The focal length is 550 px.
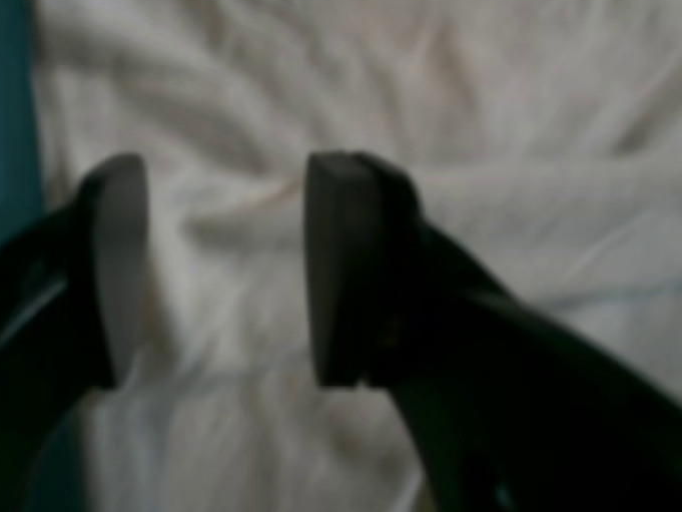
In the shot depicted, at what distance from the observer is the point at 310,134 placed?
19.2 centimetres

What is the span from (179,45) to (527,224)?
0.457 feet

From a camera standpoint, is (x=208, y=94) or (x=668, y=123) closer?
(x=208, y=94)

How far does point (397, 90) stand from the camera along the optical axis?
0.20 m

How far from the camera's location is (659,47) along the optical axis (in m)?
0.25

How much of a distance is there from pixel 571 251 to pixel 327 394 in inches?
4.12

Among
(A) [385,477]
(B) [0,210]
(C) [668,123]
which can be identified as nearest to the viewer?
(B) [0,210]

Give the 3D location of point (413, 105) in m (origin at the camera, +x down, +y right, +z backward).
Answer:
(-0.056, 0.025, -0.207)

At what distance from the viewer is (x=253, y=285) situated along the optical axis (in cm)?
17.4

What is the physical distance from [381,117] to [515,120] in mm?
55

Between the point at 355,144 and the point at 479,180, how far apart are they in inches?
1.93

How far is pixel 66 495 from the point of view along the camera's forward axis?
16.4 centimetres

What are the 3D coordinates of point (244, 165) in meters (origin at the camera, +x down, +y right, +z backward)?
(-0.031, -0.033, -0.183)

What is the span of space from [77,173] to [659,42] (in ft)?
0.78

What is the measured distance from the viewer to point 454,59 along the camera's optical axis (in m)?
0.21

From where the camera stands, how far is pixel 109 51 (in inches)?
6.53

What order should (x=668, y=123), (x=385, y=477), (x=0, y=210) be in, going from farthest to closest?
(x=668, y=123)
(x=385, y=477)
(x=0, y=210)

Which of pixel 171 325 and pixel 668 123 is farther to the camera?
pixel 668 123

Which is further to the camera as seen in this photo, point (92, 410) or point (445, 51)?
point (445, 51)

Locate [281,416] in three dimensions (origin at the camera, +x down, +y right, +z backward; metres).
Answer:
(0.055, -0.021, -0.187)

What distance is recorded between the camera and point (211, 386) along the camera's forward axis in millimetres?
176

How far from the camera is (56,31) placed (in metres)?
0.16

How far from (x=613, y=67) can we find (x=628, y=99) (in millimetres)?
14
